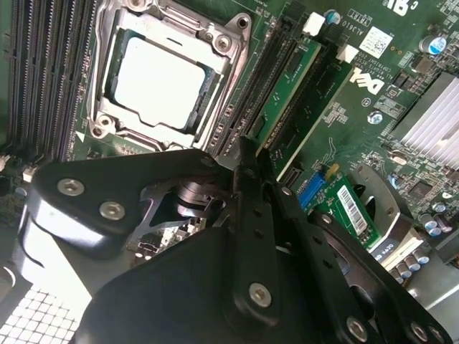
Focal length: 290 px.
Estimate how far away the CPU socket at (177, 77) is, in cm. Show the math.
True size ≈ 7.4 cm
Edge pixels: (100, 63), (233, 88)
Apparent size = √((233 - 100)² + (88 - 63)²) = 135 px
Depth = focal length · true size / apparent size = 290 · 7.4 / 135 = 15.9 cm
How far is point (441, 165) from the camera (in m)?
0.181
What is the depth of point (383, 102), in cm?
16.2
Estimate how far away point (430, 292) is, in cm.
21.4
